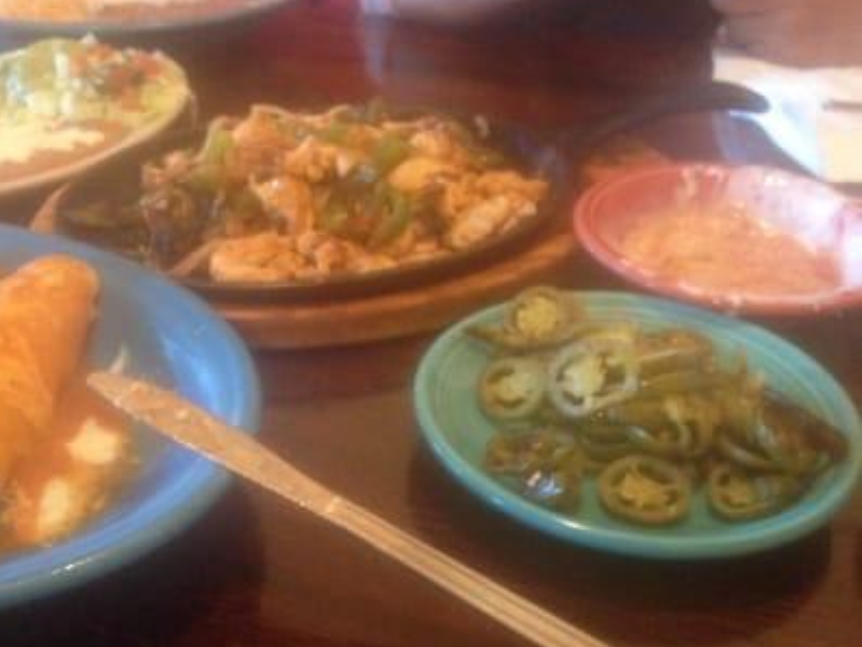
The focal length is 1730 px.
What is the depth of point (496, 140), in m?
0.880
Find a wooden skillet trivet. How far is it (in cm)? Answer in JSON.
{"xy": [404, 300], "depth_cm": 73.9}
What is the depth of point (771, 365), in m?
0.674
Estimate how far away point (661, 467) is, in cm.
62.5
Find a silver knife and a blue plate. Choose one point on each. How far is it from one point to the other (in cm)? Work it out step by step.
Silver knife: at (396, 546), depth ≈ 58.4 cm
Blue plate: at (589, 522), depth ≈ 61.2 cm
Gap across the image ≈ 7.0 cm
Depth gap = 61.2 − 58.4 = 2.8 cm
Total distance = √(gap across the image² + depth gap²) = √(7.0² + 2.8²) = 7.5 cm
